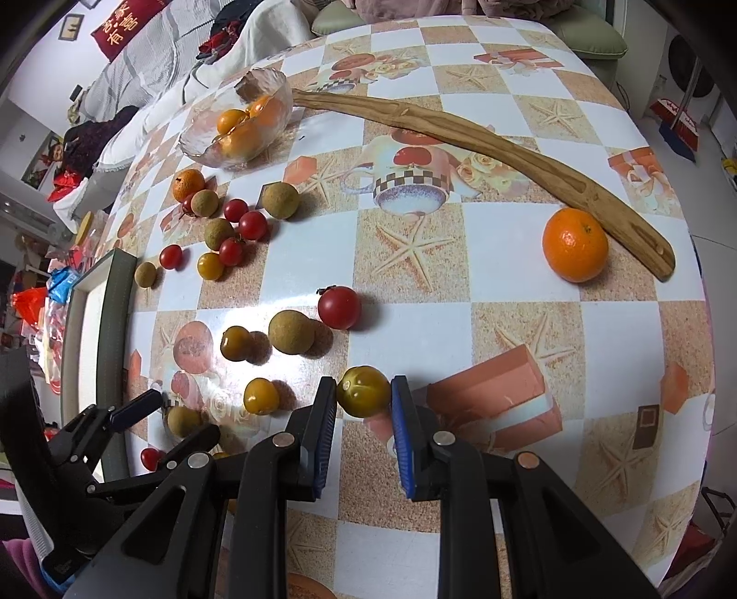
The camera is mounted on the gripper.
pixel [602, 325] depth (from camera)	114 mm
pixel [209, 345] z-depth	186 mm
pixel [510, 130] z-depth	157 mm
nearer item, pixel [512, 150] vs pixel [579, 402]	pixel [579, 402]
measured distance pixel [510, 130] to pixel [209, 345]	276 mm
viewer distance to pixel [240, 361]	175 mm
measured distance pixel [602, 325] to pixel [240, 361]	223 mm
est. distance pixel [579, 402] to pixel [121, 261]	423 mm
